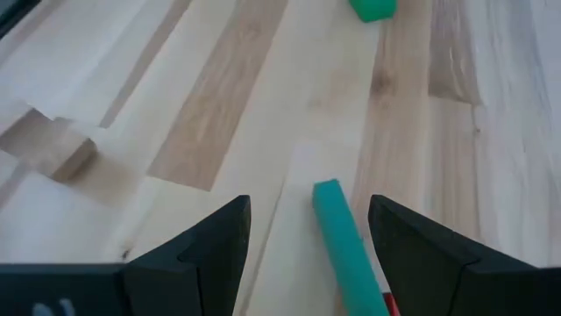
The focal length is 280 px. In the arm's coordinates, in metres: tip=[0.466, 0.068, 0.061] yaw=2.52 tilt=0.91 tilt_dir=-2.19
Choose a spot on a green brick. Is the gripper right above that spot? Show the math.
Green brick: at (336, 237)
Where the gripper would land: (303, 248)
Gap right in the image ≈ 0.016 m
Gap up in the image ≈ 0.000 m
Image right, in the arm's axes = (cos(yaw), sin(yaw)) = (cos(2.52), sin(2.52)) = (-0.813, 0.582)
Image up, in the arm's axes = (-sin(yaw), cos(yaw)) = (-0.582, -0.813)
Move = gap right · image right + gap up · image up = 0.016 · (-0.813, 0.582) + 0.000 · (-0.582, -0.813) = (-0.013, 0.009) m
Goal = tip + move = (0.466, 0.068) + (-0.013, 0.009) = (0.453, 0.077) m
Distance to move = √((-0.013)² + 0.009²) = 0.016 m
Lined up (within 0.02 m)? 0.016 < 0.02, so yes
